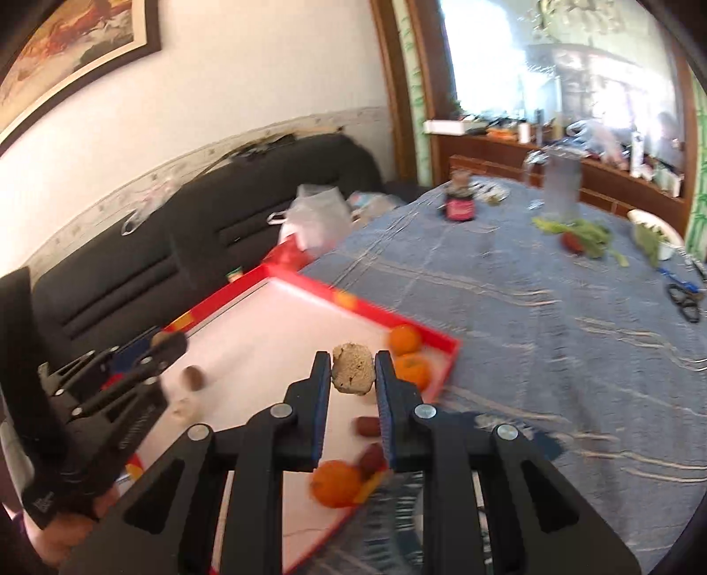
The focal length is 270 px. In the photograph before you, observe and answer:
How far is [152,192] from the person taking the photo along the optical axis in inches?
32.65

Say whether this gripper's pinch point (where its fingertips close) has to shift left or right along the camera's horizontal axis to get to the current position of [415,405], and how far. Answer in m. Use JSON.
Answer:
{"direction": "right", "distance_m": 0.021}

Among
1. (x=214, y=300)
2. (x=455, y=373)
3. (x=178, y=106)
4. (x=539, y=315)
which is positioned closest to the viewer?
(x=455, y=373)

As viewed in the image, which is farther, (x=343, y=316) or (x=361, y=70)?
(x=361, y=70)

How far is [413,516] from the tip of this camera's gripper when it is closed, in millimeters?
118

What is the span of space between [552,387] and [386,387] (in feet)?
0.621

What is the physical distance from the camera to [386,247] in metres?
0.402

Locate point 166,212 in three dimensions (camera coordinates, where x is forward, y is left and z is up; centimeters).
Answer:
(82.3, 69.3, 29.8)

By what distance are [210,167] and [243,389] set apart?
3.738ft

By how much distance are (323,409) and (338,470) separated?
3.34 inches

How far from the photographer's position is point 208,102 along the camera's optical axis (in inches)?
35.01

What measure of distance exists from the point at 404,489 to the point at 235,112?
1420mm

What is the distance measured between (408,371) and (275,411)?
0.451 ft

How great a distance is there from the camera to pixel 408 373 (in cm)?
19.3

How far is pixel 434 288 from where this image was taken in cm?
31.6

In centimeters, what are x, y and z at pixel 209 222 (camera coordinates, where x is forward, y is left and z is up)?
(91.9, 54.0, 26.5)

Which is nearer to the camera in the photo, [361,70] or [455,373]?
[455,373]

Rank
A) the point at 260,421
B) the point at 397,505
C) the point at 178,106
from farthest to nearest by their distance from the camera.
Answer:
the point at 178,106 → the point at 397,505 → the point at 260,421

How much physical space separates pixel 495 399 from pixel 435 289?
156 millimetres

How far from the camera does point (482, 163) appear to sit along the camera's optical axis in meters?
0.978

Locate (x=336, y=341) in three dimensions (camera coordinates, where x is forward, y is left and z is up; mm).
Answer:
(261, 13, -48)

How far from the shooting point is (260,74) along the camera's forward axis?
3.138 feet

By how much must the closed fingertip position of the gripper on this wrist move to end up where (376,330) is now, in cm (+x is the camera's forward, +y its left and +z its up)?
(13.7, -2.4, -0.1)

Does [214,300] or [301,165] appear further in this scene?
[301,165]

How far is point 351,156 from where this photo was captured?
121.8 centimetres

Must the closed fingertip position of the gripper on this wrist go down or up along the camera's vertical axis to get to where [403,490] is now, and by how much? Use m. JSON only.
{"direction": "down", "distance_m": 0.099}

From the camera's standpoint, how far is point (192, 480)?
0.046 meters
